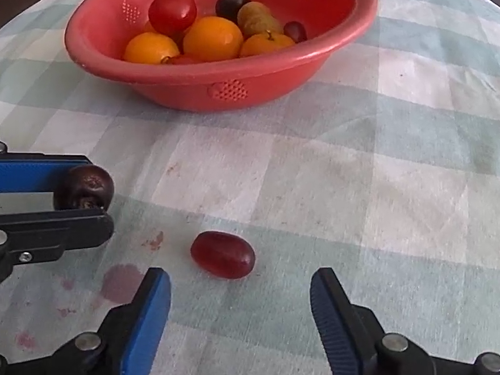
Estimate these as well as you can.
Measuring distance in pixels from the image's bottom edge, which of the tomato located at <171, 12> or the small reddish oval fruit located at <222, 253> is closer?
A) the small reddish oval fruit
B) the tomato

A

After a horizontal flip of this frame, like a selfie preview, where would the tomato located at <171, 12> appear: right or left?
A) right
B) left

A

